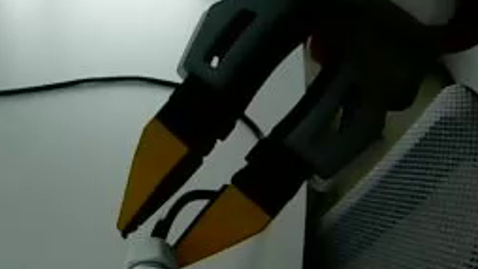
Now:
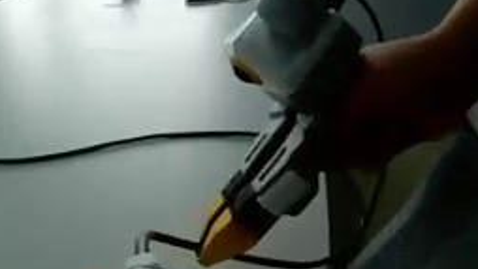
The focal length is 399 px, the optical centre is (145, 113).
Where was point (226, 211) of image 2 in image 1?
moved
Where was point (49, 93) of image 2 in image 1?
[33, 28]
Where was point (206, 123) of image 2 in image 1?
hidden
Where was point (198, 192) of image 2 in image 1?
hidden
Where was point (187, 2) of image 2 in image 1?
out of view
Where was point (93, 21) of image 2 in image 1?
out of view
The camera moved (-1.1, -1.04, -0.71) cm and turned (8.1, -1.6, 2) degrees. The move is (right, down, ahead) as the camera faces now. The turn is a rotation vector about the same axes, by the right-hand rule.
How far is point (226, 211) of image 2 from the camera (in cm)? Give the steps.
In image 1: it moved, so can't triangulate
Depth by eye ≈ 26.6 cm
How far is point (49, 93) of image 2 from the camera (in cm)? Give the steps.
In image 1: (33, 28)
Lens distortion: too large to triangulate
Depth by eye ≈ 67.4 cm
